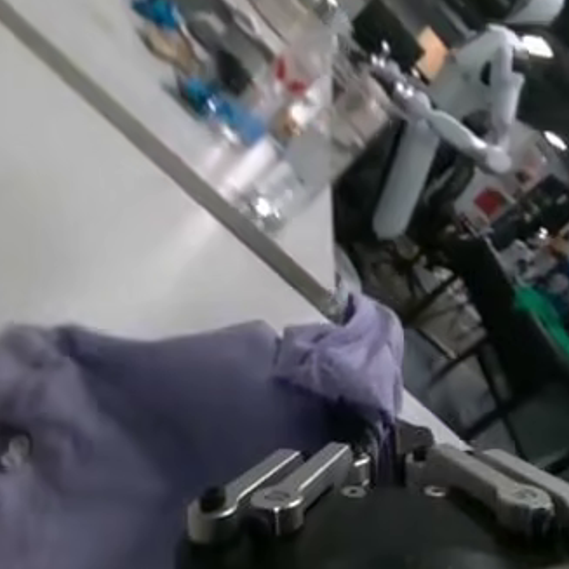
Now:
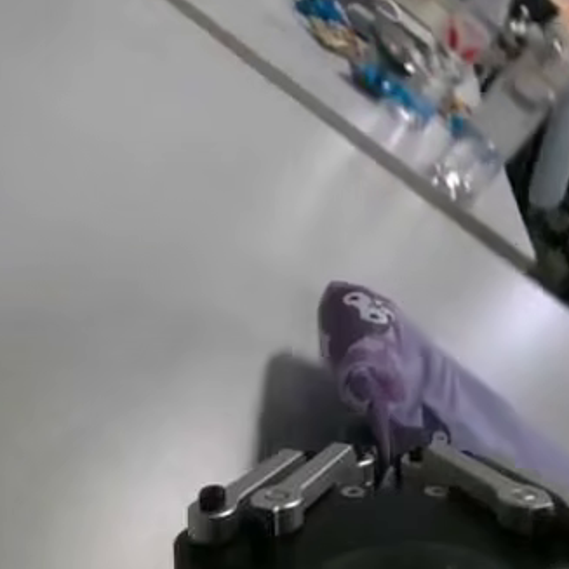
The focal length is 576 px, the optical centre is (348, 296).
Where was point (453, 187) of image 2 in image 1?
[263, 215]
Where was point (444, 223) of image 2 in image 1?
[245, 254]
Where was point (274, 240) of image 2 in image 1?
[9, 262]
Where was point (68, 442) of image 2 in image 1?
out of view
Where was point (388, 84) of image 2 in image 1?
[214, 102]
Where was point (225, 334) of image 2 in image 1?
out of view
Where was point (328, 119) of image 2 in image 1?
[134, 131]
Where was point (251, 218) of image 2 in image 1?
out of view
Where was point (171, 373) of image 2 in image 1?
out of view
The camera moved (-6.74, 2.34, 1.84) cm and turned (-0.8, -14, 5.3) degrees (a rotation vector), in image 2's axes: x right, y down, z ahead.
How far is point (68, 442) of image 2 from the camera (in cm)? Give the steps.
Same point in image 1: out of view, so can't triangulate
Estimated depth ≈ 18.5 cm
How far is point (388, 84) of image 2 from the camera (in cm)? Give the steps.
Same point in image 1: (214, 102)
Lens distortion: small
Without the rotation = (214, 102) rotated by (0.8, 14, -5.3) degrees = (339, 105)
Shift in x = 339 - 388 = -49 px
Pixels from centre = 339 - 348 = -9 px
Depth = (focal length × move right - pixels from centre × move ahead) / shift = (576 × (-6.74) - (-9) × 1.84) / (-49) = (-3882.24 - (-16.56)) / (-49) = -3865.68 / (-49) = 78.9 cm
